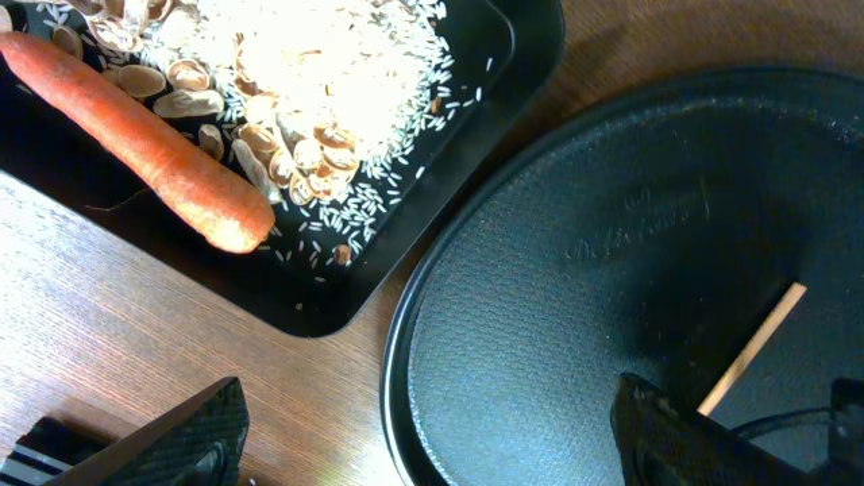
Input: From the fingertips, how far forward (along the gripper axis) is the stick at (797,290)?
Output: 0.155 meters
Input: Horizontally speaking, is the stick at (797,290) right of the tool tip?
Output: Yes
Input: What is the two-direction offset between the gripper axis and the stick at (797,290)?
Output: Right 0.222 meters; down 0.070 meters
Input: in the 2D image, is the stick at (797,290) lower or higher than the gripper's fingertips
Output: Higher
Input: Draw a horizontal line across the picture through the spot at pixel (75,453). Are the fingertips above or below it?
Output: Above
